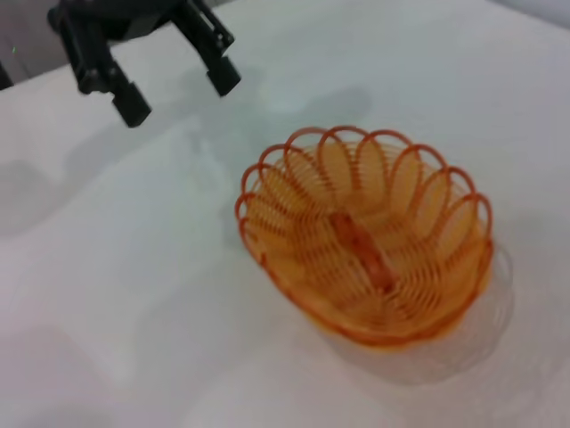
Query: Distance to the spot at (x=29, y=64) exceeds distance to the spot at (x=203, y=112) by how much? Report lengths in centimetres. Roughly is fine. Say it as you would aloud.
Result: one hundred thirty-four centimetres
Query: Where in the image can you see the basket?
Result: (x=294, y=206)
